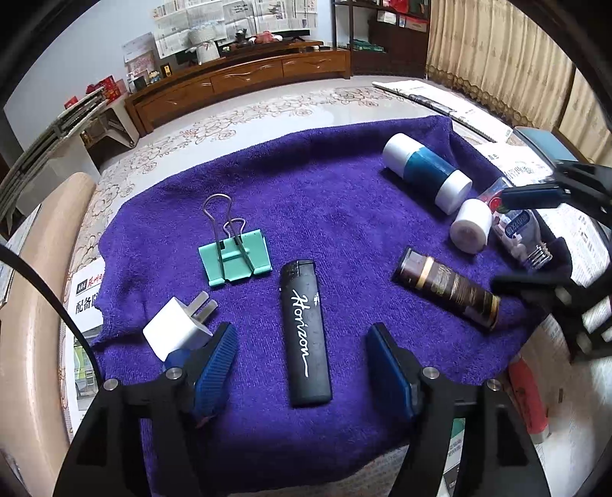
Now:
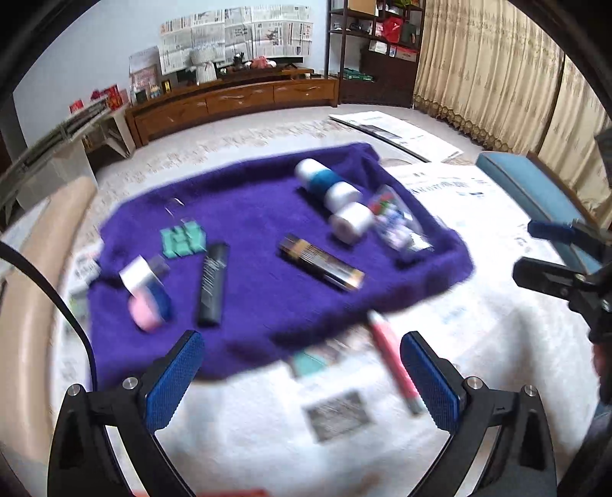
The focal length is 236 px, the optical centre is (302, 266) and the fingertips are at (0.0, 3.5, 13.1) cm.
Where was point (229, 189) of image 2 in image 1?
[286, 171]
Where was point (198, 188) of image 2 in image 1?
[240, 171]
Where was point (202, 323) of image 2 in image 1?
[302, 404]
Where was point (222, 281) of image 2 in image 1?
[319, 328]
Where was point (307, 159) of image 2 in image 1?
[398, 134]
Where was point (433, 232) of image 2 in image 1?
[547, 239]
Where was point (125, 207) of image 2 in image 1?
[132, 207]
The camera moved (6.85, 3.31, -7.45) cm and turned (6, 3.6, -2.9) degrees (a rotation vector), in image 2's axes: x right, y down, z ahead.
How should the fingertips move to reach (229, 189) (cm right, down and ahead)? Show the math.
Same point in image 1: (286, 171)
Lens distortion: too large to triangulate
Depth ≈ 27.0 cm
Right of the camera ≈ -8.9 cm
Down from the camera ≈ -9.5 cm
From the fingertips = (right, down, depth) − fingertips = (-8.9, -9.5, 27.0) − (0.0, 3.5, 13.1) = (-8.9, -13.0, 13.9) cm
Between the fingers? no
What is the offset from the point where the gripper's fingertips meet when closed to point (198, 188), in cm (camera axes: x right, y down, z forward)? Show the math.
Same point in image 1: (240, 171)
Lens distortion: too large to triangulate
Depth ≈ 25.5 cm
Right of the camera ≈ -12.5 cm
Down from the camera ≈ -9.4 cm
From the fingertips = (right, down, depth) − fingertips = (-12.5, -9.4, 25.5) − (0.0, 3.5, 13.1) = (-12.5, -12.9, 12.4) cm
Between the fingers? no
